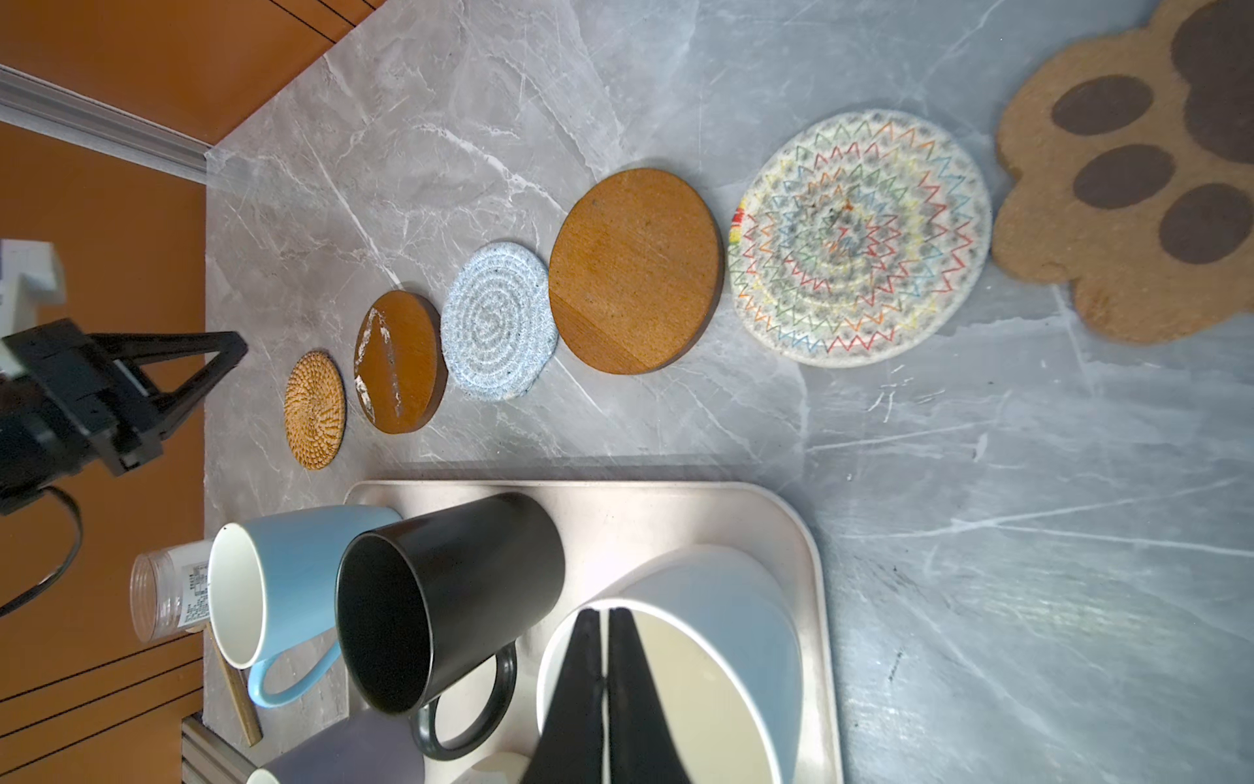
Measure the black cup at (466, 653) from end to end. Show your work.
True span ≈ 12.9 cm
Endpoints: (429, 514), (489, 735)
Apparent span = √((489 - 429)² + (735 - 514)²) = 229 px
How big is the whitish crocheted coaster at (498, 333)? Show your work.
True span ≈ 10.4 cm
Endpoints: (484, 246), (509, 397)
Apparent span = √((509 - 484)² + (397 - 246)²) = 153 px
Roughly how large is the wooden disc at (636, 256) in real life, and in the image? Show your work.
True span ≈ 10.7 cm
Endpoints: (636, 169), (636, 373)
Apparent span = 373 - 169 = 204 px
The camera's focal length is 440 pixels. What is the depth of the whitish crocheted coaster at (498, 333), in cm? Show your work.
Depth = focal length · true span / apparent span = 440 · 10.4 / 153 = 29.9 cm
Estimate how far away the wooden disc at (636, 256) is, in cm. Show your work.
Depth = focal length · true span / apparent span = 440 · 10.7 / 204 = 23.1 cm
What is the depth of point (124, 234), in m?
0.572
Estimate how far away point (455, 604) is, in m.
0.206
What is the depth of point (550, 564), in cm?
26.4
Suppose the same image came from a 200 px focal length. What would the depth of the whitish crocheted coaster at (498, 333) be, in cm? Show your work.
Depth = focal length · true span / apparent span = 200 · 10.4 / 153 = 13.6 cm
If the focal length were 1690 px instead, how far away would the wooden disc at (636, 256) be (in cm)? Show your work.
Depth = focal length · true span / apparent span = 1690 · 10.7 / 204 = 88.6 cm
